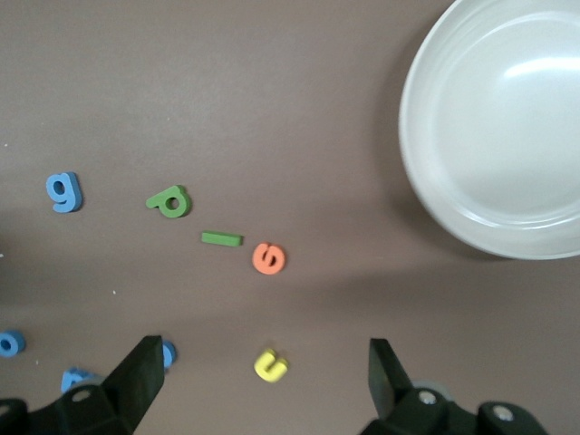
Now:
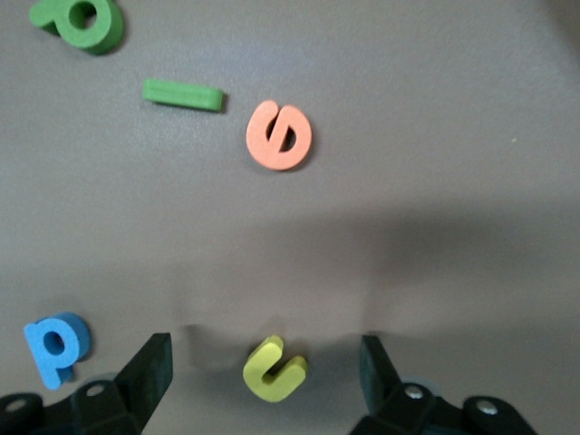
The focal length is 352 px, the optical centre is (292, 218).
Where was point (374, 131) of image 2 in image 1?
[312, 257]
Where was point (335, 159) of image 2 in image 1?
[295, 269]
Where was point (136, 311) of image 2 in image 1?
[200, 339]
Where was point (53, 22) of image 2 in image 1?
[157, 206]
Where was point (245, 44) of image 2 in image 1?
[250, 217]
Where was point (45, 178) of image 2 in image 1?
[152, 276]
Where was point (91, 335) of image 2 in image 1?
[177, 351]
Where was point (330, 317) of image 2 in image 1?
[295, 340]
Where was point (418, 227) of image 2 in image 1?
[334, 299]
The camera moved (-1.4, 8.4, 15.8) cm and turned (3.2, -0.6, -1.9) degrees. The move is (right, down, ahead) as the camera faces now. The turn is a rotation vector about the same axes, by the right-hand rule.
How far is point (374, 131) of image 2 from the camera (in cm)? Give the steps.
Same point in image 1: (312, 257)
Lens distortion: small
With the camera's turn undone = (312, 257) rotated by (-3.2, 0.6, 1.9) degrees = (314, 278)
Disparity in y = 278 - 131 = 147 px
Pixels from centre = 278 - 218 = 60 px
Depth = (focal length · move down - pixels from centre · move ahead) / disparity = (352 · 8.4 - 60 · 15.8) / 147 = (2956.8 - 948) / 147 = 2008.8 / 147 = 13.7 cm
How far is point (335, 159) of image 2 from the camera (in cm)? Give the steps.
Same point in image 1: (295, 269)
Lens distortion: small
With the camera's turn undone = (295, 269) rotated by (-3.2, 0.6, 1.9) degrees = (297, 289)
Disparity in y = 289 - 159 = 130 px
Pixels from centre = 289 - 218 = 71 px
Depth = (focal length · move down - pixels from centre · move ahead) / disparity = (352 · 8.4 - 71 · 15.8) / 130 = (2956.8 - 1121.8) / 130 = 1835 / 130 = 14.1 cm
